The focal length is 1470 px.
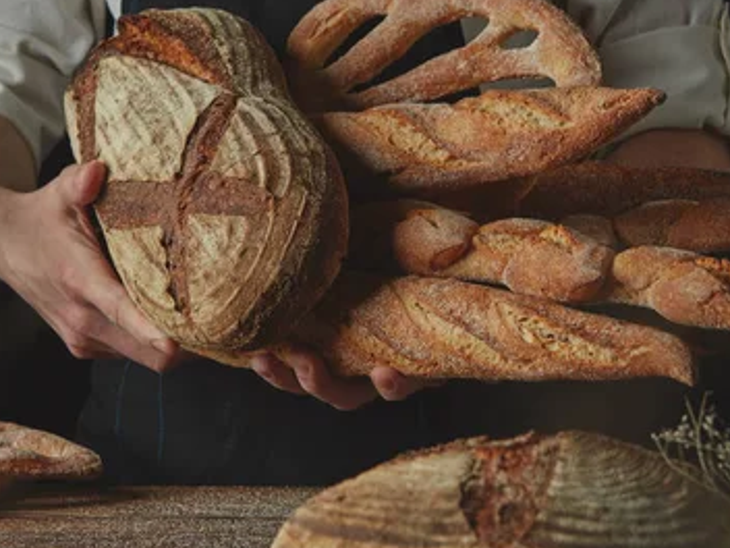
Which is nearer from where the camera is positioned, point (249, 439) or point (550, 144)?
point (550, 144)

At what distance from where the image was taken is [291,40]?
4.62ft

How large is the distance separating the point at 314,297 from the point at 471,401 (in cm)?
59

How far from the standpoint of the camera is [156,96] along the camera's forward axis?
1242mm

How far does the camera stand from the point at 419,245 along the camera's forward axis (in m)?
1.23

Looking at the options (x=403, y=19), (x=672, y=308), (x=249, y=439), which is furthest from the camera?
(x=249, y=439)

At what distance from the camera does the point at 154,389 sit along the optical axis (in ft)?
5.89

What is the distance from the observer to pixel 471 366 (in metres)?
1.23

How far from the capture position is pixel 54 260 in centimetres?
145

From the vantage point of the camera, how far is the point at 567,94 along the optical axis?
124 cm

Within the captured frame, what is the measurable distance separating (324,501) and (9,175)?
1046 mm

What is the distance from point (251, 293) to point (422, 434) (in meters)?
0.59

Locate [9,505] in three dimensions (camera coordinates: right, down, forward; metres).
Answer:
(-0.35, 0.23, 1.46)

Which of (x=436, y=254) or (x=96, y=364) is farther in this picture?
(x=96, y=364)

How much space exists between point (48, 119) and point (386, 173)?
2.68ft

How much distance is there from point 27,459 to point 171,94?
446 millimetres

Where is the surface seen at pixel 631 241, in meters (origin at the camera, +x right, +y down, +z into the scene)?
(0.23, -0.03, 1.29)

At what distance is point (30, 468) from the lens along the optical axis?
147 centimetres

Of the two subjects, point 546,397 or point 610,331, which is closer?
point 610,331

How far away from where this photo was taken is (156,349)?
143cm

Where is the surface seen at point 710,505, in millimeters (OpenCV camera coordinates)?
(215, 144, 923)

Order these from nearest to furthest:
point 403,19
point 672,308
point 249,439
point 672,308 < point 403,19 < point 249,439

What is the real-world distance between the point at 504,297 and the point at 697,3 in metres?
0.77
